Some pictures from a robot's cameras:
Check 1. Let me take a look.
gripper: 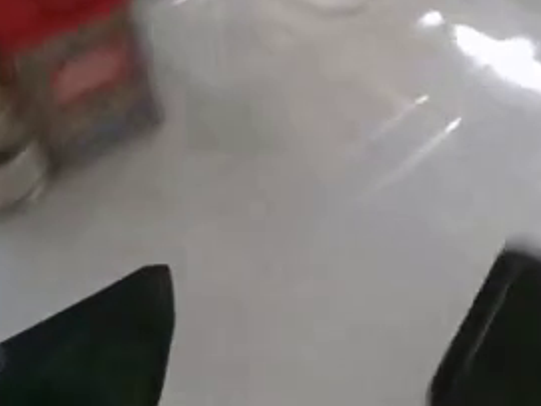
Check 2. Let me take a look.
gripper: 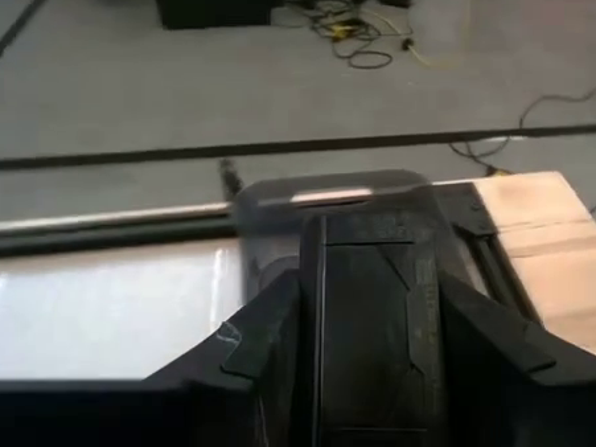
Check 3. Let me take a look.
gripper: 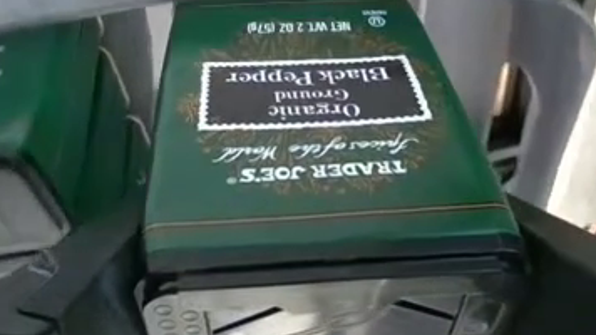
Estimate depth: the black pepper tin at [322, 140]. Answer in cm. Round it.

10

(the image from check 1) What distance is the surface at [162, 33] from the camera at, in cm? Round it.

42

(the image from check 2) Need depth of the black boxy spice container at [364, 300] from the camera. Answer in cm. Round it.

9

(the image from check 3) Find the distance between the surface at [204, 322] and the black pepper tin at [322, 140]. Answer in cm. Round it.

4

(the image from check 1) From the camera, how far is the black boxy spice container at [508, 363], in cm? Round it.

17

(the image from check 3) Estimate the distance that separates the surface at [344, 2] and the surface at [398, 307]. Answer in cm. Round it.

7

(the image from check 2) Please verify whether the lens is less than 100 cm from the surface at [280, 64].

No

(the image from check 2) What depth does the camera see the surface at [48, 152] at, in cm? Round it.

179

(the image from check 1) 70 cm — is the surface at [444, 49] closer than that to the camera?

Yes

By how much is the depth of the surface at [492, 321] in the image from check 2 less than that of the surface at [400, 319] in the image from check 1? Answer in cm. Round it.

19

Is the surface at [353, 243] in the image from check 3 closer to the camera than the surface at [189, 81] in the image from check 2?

Yes

